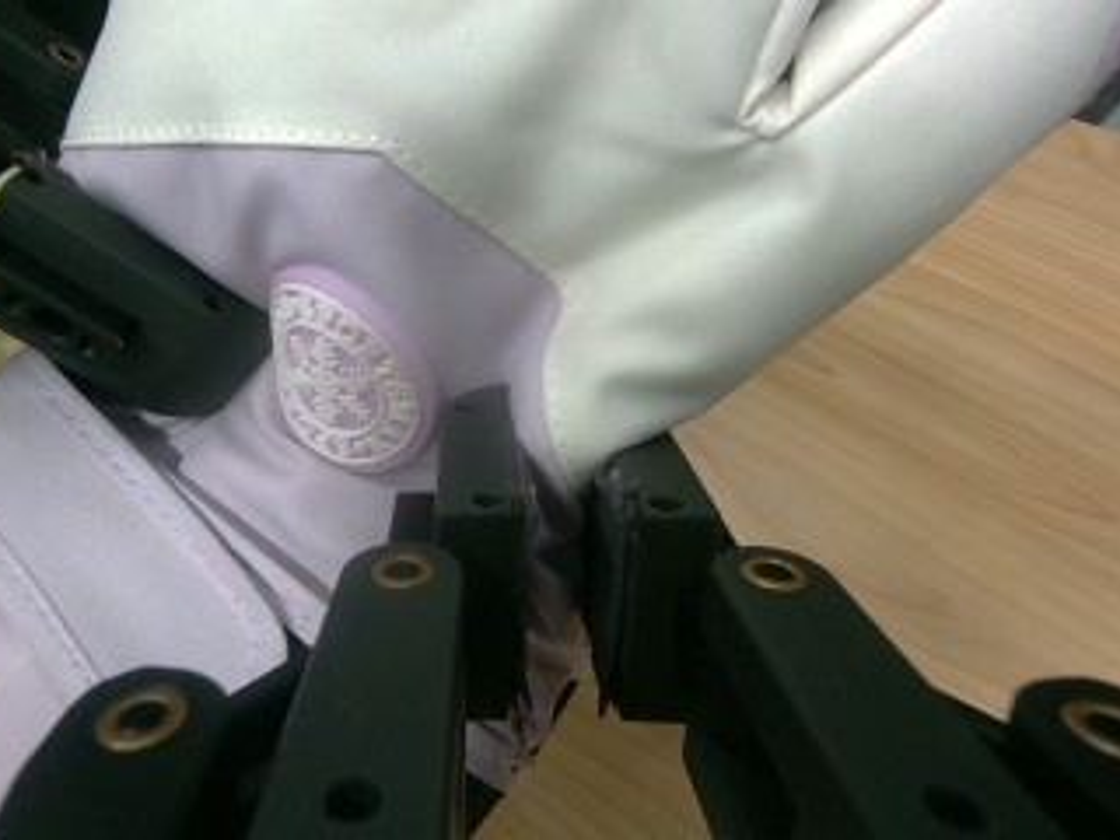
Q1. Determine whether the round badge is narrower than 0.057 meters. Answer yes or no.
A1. yes

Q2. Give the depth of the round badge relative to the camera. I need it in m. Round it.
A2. 0.09 meters from the camera.

